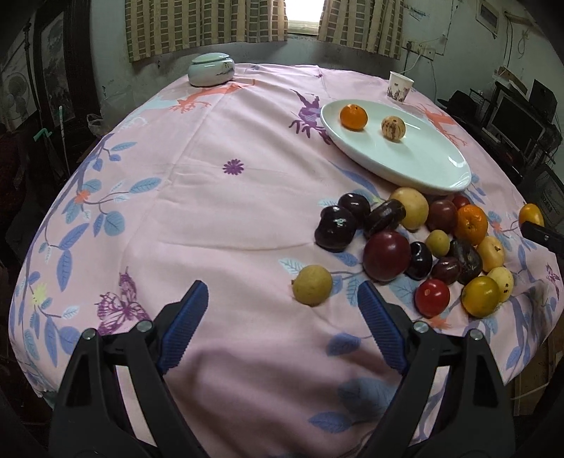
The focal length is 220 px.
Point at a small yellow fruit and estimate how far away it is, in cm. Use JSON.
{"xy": [312, 284], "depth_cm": 14.0}
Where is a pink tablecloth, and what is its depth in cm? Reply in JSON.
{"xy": [212, 197], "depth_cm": 21.0}
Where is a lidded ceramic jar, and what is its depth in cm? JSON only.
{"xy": [210, 69], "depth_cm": 44.0}
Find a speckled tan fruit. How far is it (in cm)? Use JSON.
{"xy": [393, 128], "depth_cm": 28.6}
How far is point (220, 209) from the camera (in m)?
0.200
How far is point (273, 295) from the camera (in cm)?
14.9
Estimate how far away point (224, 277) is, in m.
0.155
